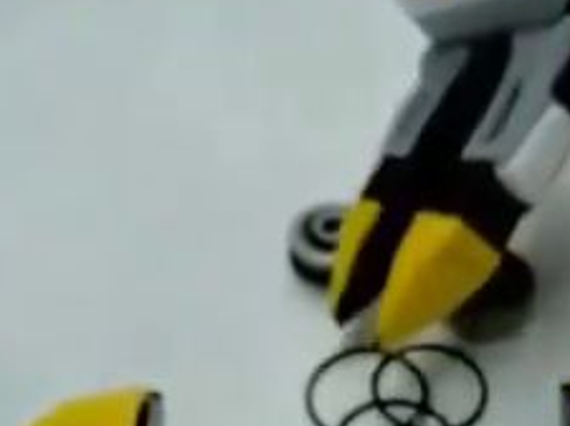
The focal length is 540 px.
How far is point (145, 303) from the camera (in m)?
0.216
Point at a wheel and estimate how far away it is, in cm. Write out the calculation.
Pixel: (315, 237)
Opposite edges: (303, 280), (322, 204)
Span in pixels = sqrt((322 - 303)**2 + (280 - 204)**2) = 78 px
Actual span ~ 3.5 cm
Distance = focal length * actual span / span in pixels = 540 * 3.5 / 78 = 24.2 cm
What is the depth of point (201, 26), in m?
0.500
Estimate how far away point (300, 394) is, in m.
0.183
